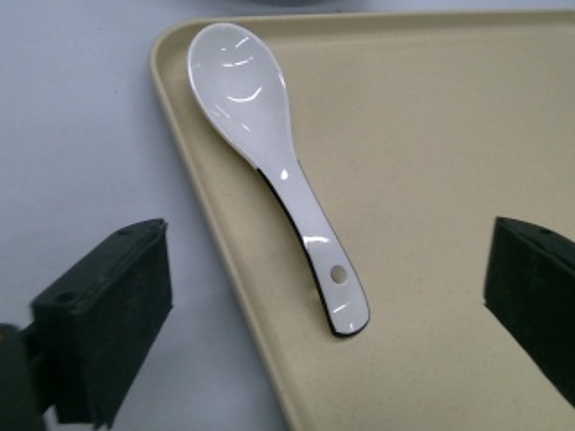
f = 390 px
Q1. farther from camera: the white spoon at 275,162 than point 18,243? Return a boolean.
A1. true

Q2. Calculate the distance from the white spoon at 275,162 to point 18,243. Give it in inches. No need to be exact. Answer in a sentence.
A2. Between the white spoon at 275,162 and point 18,243, the distance is 4 inches.

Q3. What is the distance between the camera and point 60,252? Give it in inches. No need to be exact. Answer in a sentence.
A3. The z-distance from the camera to point 60,252 is 5 inches.

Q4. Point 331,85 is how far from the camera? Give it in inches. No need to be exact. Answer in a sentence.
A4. The range from the camera to point 331,85 is 8 inches.

